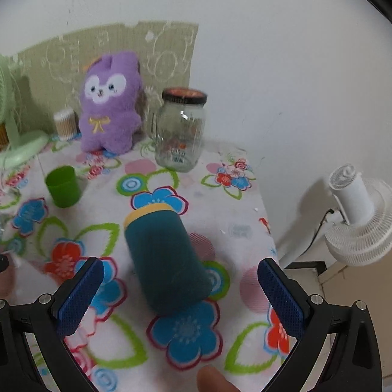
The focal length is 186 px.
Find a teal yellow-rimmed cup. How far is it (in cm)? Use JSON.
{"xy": [165, 259], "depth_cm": 16.1}
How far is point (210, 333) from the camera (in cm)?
16.1
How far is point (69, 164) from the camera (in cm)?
32.5
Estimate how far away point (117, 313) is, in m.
0.17
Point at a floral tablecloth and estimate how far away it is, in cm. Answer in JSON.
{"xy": [109, 355], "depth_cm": 13.1}
